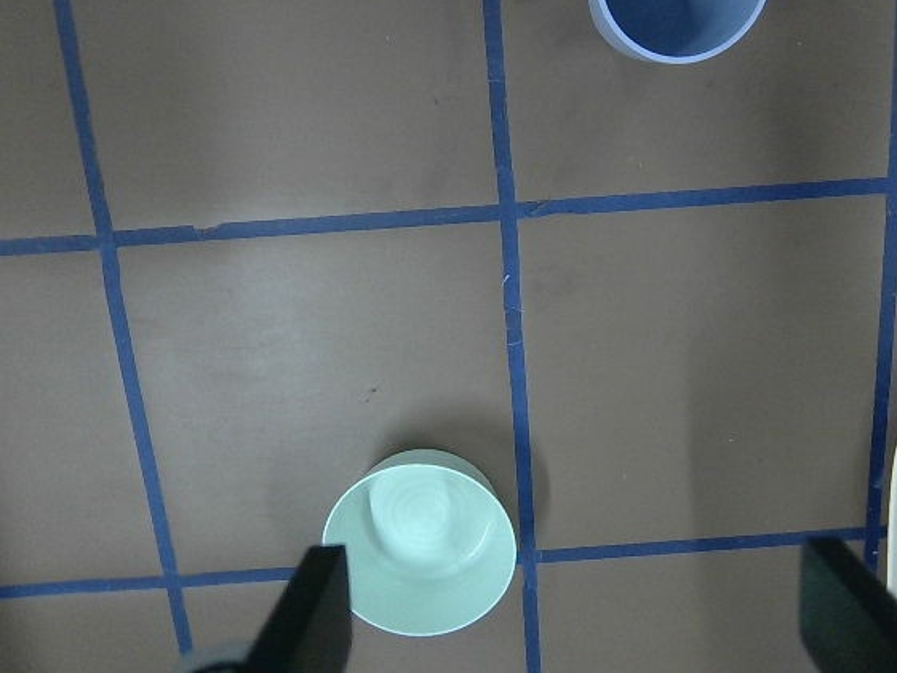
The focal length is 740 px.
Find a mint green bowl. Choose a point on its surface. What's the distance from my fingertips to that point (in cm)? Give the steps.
Where the fingertips would meet: at (569, 557), depth ≈ 16.0 cm
Mint green bowl: at (424, 529), depth ≈ 49.8 cm
Forward = object depth − fingertip depth = 49.8 − 16.0 = 33.8 cm
Right of the fingertips ≈ -7.2 cm
Down from the fingertips ≈ 10.3 cm
Total distance = √(forward² + right² + down²) = √(33.8² + (-7.2)² + 10.3²) = 36.1 cm
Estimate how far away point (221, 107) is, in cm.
43.1
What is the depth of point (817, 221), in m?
0.453
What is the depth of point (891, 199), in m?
0.451
